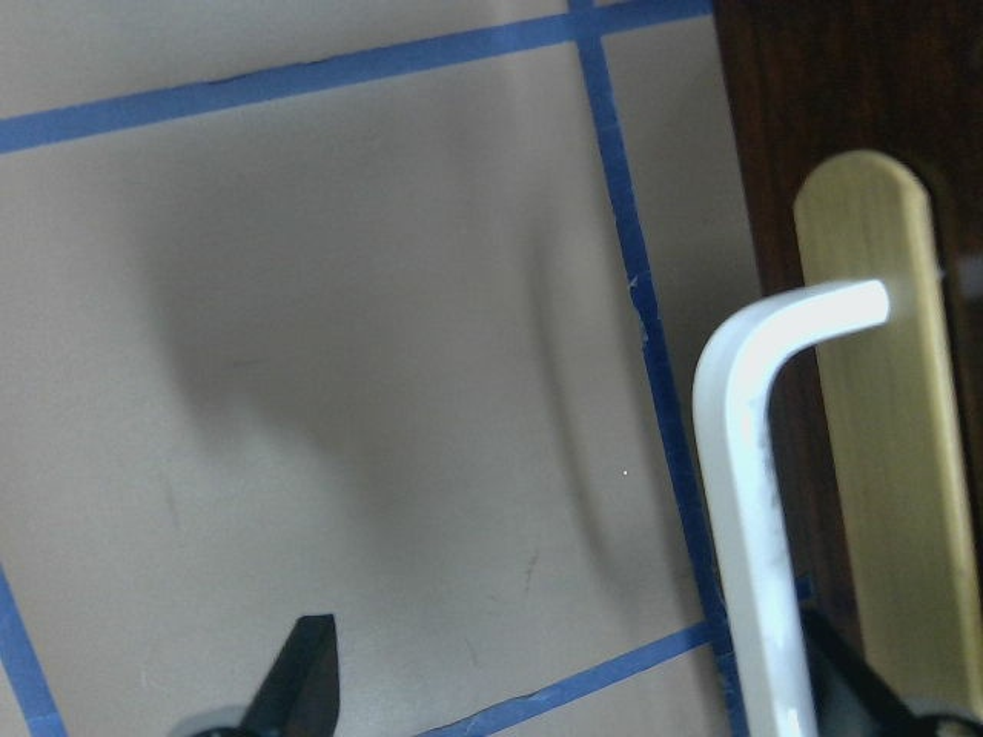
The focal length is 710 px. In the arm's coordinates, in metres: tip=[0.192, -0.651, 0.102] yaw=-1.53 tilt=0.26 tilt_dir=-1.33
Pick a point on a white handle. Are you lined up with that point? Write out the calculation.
White handle: at (753, 492)
Going straight down, the gripper lands at: (460, 510)
Offset right in the image ≈ 0.030 m
Offset up in the image ≈ 0.036 m
Image right, in the arm's axes = (cos(yaw), sin(yaw)) = (cos(-1.53), sin(-1.53)) = (0.041, -0.999)
Image up, in the arm's axes = (-sin(yaw), cos(yaw)) = (0.999, 0.041)
Move = offset right × image right + offset up × image up = 0.030 × (0.041, -0.999) + 0.036 × (0.999, 0.041) = (0.037, -0.028) m
Target = tip + move = (0.192, -0.651) + (0.037, -0.028) = (0.229, -0.679) m
Length of the move = √(0.037² + (-0.028)²) = 0.046 m
Lined up (within 0.02 m)? 0.046 ≥ 0.02, so no
